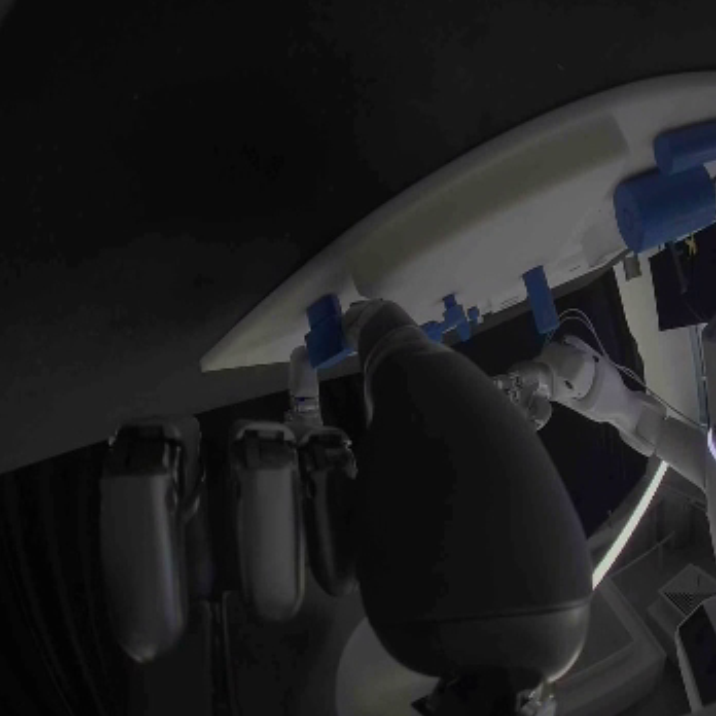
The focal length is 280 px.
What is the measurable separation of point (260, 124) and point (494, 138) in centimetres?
7.3

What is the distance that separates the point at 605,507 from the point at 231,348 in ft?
5.729

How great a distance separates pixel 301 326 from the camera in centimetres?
16.3

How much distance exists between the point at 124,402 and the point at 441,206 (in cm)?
21.7

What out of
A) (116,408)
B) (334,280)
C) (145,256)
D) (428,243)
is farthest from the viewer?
(116,408)

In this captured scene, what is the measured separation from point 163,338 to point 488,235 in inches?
5.72

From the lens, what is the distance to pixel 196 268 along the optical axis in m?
0.086

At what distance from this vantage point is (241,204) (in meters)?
0.072

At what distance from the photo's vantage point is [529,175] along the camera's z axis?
7.3 cm

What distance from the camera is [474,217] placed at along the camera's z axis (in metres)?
0.083

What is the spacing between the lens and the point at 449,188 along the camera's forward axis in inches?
3.35

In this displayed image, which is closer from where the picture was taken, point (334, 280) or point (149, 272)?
point (149, 272)

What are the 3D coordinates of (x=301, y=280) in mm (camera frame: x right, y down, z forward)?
(-24, -26, 115)

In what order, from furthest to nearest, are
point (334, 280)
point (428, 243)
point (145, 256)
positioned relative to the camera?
point (334, 280) > point (428, 243) > point (145, 256)

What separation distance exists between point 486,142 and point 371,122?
0.043 m

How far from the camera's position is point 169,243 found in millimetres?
70

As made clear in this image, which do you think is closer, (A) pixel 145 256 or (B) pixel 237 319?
(A) pixel 145 256

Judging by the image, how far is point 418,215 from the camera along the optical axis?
0.299 ft

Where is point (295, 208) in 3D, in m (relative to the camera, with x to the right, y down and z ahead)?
(-0.020, -0.038, 0.083)

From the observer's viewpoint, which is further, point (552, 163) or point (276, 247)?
point (276, 247)

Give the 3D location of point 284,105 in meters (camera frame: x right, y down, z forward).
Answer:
(-0.016, -0.044, 0.051)

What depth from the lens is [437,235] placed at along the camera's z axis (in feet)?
0.292

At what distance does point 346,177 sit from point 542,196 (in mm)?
62
